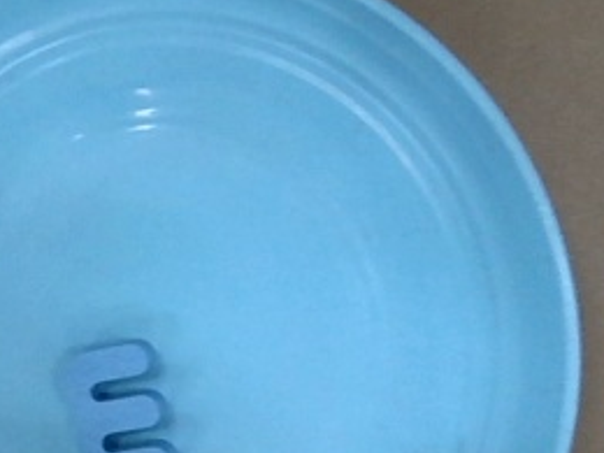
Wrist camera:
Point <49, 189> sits 23.5 centimetres from the camera.
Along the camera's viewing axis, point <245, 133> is 23.2 centimetres out.
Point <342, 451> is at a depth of 23.4 centimetres.
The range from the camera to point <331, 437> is 23.4 centimetres.
